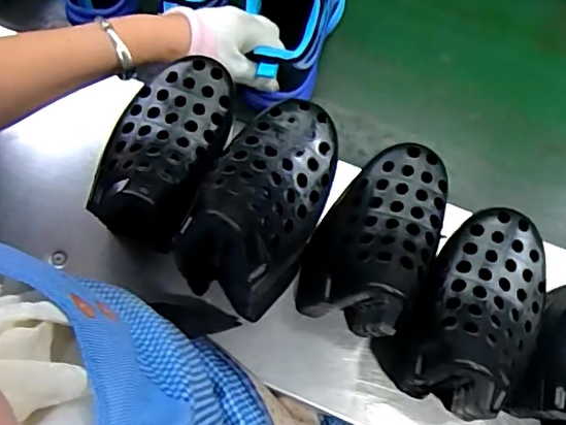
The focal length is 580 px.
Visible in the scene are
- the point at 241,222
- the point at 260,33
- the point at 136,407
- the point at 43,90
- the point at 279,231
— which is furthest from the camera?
the point at 260,33

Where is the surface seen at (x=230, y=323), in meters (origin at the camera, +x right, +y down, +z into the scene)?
(-0.049, 0.104, 0.542)

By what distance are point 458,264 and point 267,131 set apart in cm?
17.6

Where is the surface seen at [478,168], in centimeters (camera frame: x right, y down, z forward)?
(21.8, -4.9, 64.5)

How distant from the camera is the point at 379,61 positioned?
0.678 meters

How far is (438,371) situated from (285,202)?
0.533 ft

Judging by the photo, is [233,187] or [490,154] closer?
[233,187]

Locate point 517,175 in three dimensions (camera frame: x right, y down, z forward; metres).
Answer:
(0.259, -0.041, 0.642)

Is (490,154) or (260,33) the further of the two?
(490,154)

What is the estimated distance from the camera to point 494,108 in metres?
0.660

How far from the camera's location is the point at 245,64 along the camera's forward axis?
55.1 cm

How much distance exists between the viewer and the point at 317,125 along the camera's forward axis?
43.8 cm

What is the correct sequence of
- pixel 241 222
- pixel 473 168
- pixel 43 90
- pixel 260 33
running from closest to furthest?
pixel 241 222 → pixel 43 90 → pixel 260 33 → pixel 473 168

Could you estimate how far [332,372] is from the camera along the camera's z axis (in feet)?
1.770

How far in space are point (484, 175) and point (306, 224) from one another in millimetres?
303

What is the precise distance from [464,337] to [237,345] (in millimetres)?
224

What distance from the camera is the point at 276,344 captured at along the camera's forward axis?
548 millimetres

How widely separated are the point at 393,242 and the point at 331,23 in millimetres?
331

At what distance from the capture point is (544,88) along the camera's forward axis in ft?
2.184

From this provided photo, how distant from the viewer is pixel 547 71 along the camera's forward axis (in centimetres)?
67.1

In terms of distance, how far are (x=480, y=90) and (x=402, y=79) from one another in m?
0.090

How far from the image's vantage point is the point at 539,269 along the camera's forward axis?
0.447 meters

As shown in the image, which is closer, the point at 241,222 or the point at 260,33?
the point at 241,222
